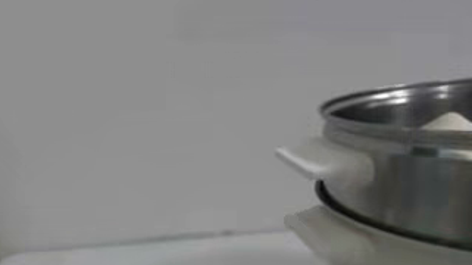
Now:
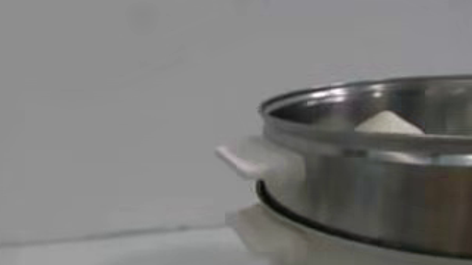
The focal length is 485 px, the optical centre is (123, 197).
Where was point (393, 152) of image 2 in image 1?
[465, 150]
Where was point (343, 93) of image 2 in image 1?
[406, 94]
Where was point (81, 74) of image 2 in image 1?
[130, 79]
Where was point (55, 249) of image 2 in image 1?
[102, 252]
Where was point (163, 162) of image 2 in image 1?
[212, 166]
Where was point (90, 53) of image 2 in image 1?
[139, 58]
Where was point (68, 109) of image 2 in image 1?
[117, 114]
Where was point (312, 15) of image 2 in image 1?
[366, 16]
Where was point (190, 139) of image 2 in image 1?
[239, 143]
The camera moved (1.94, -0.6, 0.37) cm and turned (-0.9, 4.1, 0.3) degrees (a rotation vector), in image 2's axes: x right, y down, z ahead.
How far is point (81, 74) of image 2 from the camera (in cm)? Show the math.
In image 1: (130, 79)
Lens distortion: small
Corrected for the turn = (130, 79) rotated by (0.9, -4.1, -0.3) degrees = (95, 71)
Shift in x = 95 − 81 = 14 px
Pixels from centre = 95 − 123 = -28 px
Depth = (focal length × move right − pixels from centre × move ahead) ÷ shift = (485 × 1.94 − (-28) × 0.37) ÷ 14 = (940.9 − (-10.36)) ÷ 14 = 951.26 ÷ 14 = 67.9 cm
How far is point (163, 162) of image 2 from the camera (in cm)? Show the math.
In image 1: (212, 166)
Lens distortion: small
Corrected for the turn = (212, 166) rotated by (0.9, -4.1, -0.3) degrees = (176, 158)
Shift in x = 176 − 163 = 13 px
Pixels from centre = 176 − 123 = 53 px
Depth = (focal length × move right − pixels from centre × move ahead) ÷ shift = (485 × 1.94 − 53 × 0.37) ÷ 13 = (940.9 − 19.61) ÷ 13 = 921.29 ÷ 13 = 70.9 cm
